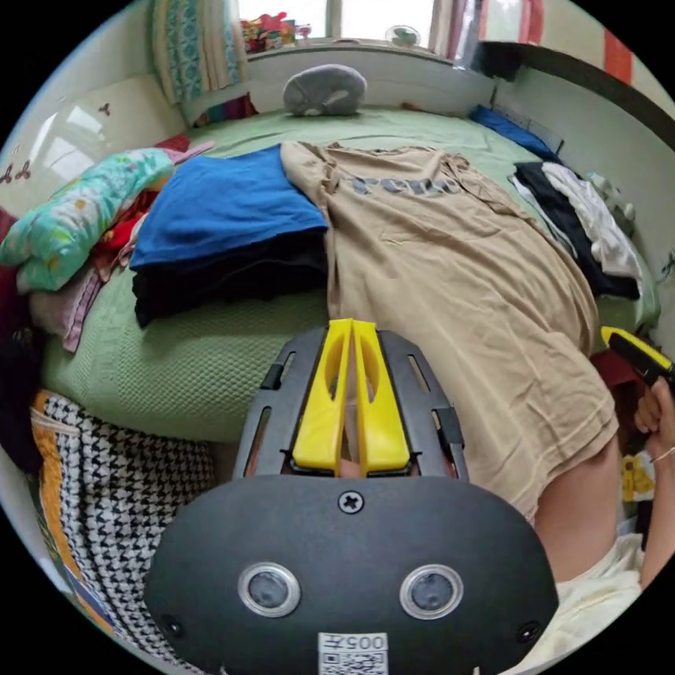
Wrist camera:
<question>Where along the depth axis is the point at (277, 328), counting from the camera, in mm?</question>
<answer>around 269 millimetres</answer>
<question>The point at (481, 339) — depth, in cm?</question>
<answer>around 23.7 centimetres</answer>
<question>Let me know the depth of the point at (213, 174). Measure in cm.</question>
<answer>around 28.7 centimetres</answer>
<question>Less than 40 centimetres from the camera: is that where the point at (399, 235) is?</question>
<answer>yes</answer>
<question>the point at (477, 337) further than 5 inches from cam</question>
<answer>yes</answer>
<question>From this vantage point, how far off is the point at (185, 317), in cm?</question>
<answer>around 27.9 centimetres</answer>
